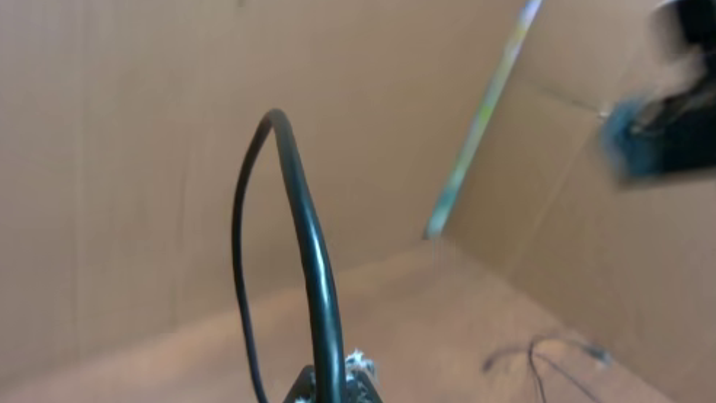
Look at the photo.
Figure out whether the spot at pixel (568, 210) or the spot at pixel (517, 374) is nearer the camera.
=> The spot at pixel (517, 374)
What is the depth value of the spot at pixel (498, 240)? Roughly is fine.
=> 116 cm
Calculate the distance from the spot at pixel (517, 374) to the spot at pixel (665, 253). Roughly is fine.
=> 36 cm
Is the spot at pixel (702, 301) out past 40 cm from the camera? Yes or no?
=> Yes
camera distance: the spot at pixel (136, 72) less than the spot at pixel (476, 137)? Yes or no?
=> Yes
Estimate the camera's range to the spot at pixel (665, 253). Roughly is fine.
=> 91 cm
